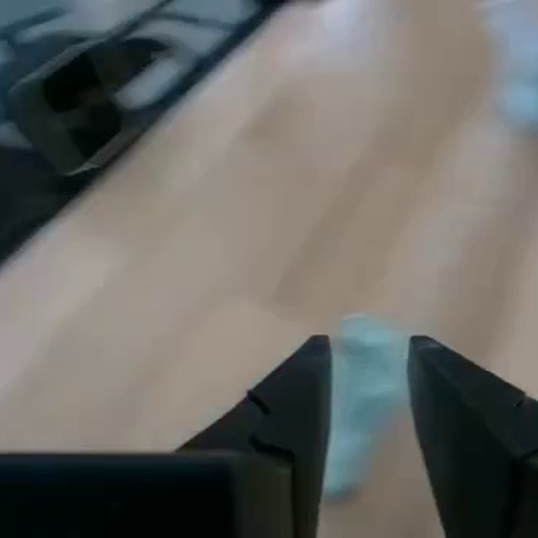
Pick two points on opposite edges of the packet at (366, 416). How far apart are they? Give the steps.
True span: about 5.3 cm
Endpoints: (363, 481), (371, 316)
Span in the image = sqrt((371 - 363)^2 + (481 - 316)^2) = 165 px
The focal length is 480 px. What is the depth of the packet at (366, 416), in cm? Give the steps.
Depth = focal length * true span / span in the image = 480 * 5.3 / 165 = 15.4 cm
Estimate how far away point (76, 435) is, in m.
0.150
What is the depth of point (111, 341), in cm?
17.1
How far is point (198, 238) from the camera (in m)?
0.197
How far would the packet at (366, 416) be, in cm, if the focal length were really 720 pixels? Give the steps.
Depth = focal length * true span / span in the image = 720 * 5.3 / 165 = 23.1 cm
